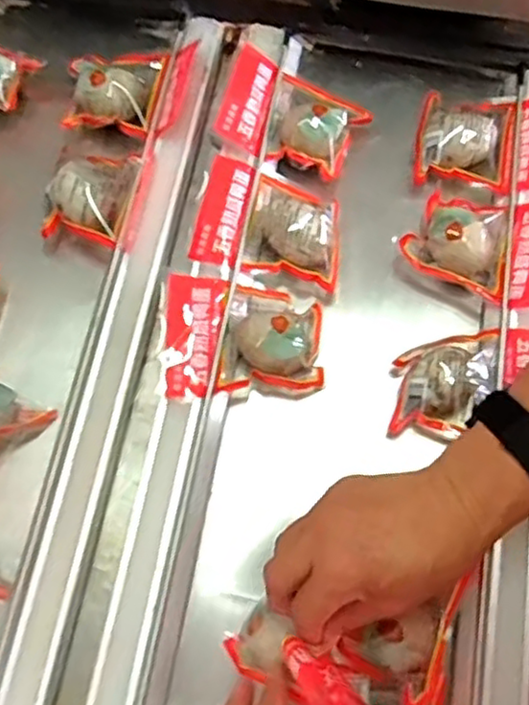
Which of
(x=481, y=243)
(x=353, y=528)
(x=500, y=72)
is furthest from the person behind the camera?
(x=500, y=72)

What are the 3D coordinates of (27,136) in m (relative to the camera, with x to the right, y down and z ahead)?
(-0.207, -0.191, 0.621)

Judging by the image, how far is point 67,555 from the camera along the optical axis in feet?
1.596

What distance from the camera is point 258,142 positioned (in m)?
0.546

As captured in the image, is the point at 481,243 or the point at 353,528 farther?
the point at 481,243

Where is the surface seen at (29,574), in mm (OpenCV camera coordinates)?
(-156, 149, 477)

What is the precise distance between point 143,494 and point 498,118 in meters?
0.404

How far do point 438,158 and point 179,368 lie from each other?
26.4 centimetres

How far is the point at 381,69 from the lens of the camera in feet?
1.959

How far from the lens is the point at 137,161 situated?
554mm

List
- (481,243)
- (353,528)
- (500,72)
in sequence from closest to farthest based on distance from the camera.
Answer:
1. (353,528)
2. (481,243)
3. (500,72)

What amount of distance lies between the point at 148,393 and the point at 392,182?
10.52 inches

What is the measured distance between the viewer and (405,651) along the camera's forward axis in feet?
1.364

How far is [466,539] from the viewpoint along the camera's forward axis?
1.161ft

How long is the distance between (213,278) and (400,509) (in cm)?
22.9

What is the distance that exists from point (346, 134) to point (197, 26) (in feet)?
0.537

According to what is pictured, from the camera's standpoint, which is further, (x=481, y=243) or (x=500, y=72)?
(x=500, y=72)

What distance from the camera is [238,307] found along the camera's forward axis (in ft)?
1.692

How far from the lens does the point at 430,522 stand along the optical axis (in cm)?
35.5

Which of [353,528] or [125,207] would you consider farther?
[125,207]

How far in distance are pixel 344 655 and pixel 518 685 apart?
0.379 ft

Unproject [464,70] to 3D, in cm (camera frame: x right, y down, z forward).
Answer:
(17.8, -24.9, 58.4)

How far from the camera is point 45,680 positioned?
1.488 ft
